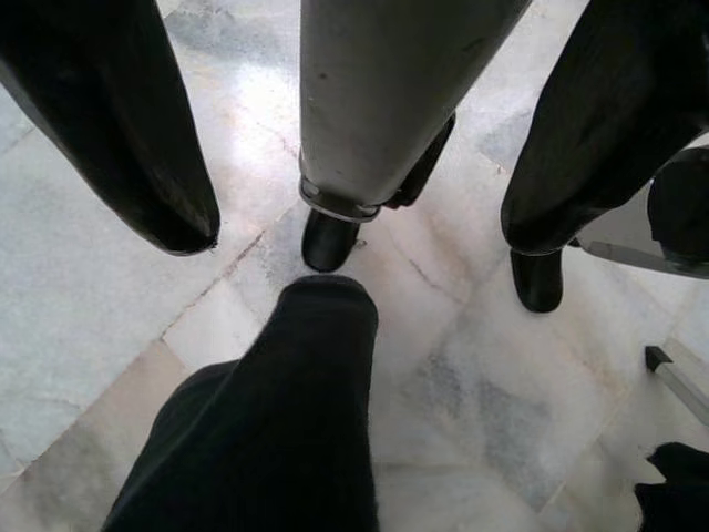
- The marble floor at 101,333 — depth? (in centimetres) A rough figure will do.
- About 56 cm
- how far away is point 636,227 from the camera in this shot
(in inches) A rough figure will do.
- About 14 in
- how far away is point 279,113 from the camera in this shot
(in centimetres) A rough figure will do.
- About 61 cm
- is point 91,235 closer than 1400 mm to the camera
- Yes
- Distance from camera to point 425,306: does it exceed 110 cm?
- No
